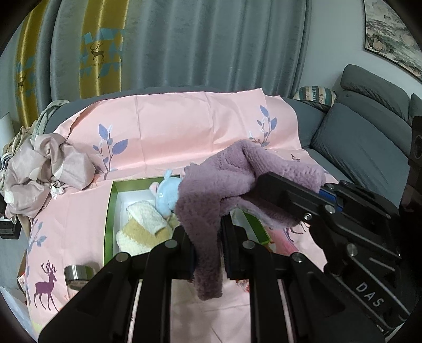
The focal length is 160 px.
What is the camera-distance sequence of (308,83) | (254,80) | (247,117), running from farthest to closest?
(308,83)
(254,80)
(247,117)

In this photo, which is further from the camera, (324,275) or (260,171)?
(260,171)

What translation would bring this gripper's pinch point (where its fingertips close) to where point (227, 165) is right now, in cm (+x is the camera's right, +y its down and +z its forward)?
(1.1, -3.9, -2.7)

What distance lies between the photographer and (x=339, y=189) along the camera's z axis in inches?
3.54

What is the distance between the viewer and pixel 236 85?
39.78 inches

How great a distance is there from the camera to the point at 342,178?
2.023 ft

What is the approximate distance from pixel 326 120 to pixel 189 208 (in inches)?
40.90

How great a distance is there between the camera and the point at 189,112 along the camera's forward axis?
0.51 m

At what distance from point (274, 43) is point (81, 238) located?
1.54 m

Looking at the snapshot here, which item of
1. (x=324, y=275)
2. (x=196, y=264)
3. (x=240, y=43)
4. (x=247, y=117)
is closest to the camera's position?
(x=324, y=275)

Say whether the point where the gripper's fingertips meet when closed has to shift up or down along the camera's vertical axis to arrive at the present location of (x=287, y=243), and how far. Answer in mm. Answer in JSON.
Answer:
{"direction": "down", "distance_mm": 98}

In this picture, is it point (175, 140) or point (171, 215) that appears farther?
point (175, 140)

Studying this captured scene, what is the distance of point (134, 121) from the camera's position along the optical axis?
43.4cm

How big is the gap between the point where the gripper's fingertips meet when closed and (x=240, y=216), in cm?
21.9

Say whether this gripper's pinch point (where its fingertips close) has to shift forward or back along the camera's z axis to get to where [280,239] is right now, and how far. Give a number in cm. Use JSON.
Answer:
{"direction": "forward", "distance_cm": 13.4}

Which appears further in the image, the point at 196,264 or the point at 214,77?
the point at 214,77

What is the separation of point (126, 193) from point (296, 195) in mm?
349

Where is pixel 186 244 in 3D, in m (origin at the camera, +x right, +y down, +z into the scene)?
(-0.013, 0.038, 0.078)

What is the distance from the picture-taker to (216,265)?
0.08 m

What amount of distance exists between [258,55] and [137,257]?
1.26 metres

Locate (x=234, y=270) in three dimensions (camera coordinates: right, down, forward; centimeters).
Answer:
(1.0, 4.5, 6.4)

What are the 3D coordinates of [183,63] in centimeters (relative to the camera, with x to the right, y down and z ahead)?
(-15.5, -62.2, 75.9)

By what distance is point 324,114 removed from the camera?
894 mm

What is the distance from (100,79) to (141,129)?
501 mm

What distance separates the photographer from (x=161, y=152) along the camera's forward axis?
51.2 cm

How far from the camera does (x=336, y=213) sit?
0.07 meters

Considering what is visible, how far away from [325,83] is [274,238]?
1.41m
